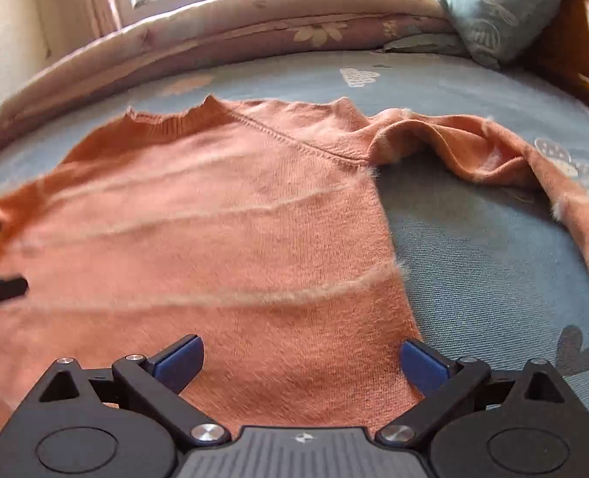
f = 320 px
Find the distance between pixel (123, 215) and the camera. Roughly is fine. Answer in a sentence. It's 0.28 metres away.
What's the distance to pixel (52, 322) from the camera position? Roughly is fine. Tell me briefly. 0.19 metres.
Pixel (289, 173) further away than pixel (119, 267)? (yes/no) Yes
